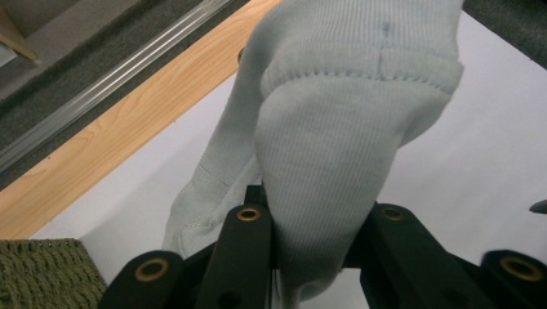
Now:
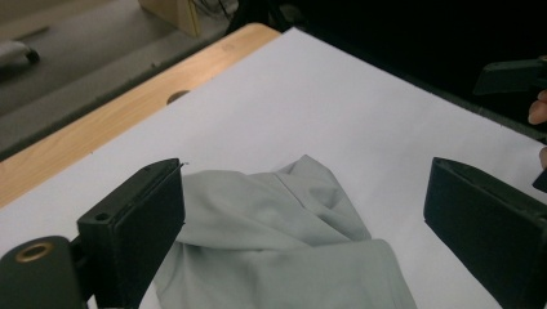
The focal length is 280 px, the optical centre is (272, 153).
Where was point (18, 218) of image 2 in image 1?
[126, 182]
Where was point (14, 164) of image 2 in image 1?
[107, 122]
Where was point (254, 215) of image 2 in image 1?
hidden
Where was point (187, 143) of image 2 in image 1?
hidden
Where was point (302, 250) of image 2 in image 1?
hidden
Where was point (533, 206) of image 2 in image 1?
on the gripper
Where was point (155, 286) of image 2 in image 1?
hidden
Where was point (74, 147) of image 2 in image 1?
[154, 107]
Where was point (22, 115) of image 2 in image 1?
[73, 16]
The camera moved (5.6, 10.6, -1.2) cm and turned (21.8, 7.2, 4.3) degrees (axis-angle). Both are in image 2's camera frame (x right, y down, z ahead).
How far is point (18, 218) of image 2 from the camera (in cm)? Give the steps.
Match in image 1: (126, 182)
Lens distortion: small
With the camera's turn undone = (126, 182) rotated by (-21.8, -7.2, -4.3) degrees = (60, 324)
Disparity in y = 324 − 218 = 106 px
Pixels from centre = 324 − 153 = 171 px
Depth = (focal length × move down − pixels from centre × move ahead) ÷ disparity = (280 × 10.6 − 171 × (-1.2)) ÷ 106 = (2968 − (-205.2)) ÷ 106 = 3173.2 ÷ 106 = 29.9 cm
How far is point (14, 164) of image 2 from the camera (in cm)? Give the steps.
Match in image 1: (107, 122)
Lens distortion: small
With the camera's turn undone = (107, 122) rotated by (-21.8, -7.2, -4.3) degrees = (49, 249)
Disparity in y = 249 − 164 = 85 px
Pixels from centre = 249 − 153 = 96 px
Depth = (focal length × move down − pixels from centre × move ahead) ÷ disparity = (280 × 10.6 − 96 × (-1.2)) ÷ 85 = (2968 − (-115.2)) ÷ 85 = 3083.2 ÷ 85 = 36.3 cm
